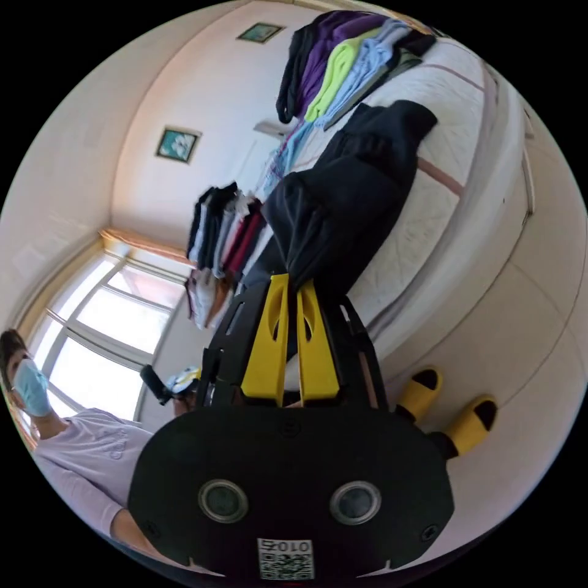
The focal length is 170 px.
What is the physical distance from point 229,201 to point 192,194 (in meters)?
1.94

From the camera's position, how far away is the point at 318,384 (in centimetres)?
6.3

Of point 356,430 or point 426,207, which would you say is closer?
point 356,430

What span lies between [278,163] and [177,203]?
1.95m

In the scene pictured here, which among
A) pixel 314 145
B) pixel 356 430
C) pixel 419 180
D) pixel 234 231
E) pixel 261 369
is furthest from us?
pixel 234 231

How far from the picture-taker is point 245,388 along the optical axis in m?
0.06

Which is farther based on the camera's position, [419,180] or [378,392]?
[419,180]

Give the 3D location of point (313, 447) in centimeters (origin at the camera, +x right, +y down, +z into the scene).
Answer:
(0.6, 4.4, 4.0)

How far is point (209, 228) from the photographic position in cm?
56.8

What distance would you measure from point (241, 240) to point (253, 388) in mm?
681

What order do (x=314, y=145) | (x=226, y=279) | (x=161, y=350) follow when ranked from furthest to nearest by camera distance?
(x=161, y=350), (x=226, y=279), (x=314, y=145)

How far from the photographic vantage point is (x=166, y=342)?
134.5 cm

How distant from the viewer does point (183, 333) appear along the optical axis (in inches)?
58.04

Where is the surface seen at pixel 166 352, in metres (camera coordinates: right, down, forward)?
(-1.171, 0.476, 1.275)

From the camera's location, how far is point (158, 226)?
1918 millimetres

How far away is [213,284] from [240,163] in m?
1.81

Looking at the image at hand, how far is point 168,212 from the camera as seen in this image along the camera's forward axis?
185.3cm

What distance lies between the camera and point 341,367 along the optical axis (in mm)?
68

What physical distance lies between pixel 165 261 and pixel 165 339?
50.29 inches

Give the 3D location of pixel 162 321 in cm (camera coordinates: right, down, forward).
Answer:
(-151.1, 24.8, 162.6)

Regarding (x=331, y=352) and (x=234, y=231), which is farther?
(x=234, y=231)

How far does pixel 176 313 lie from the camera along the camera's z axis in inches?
63.66

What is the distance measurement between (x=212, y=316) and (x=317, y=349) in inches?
38.23
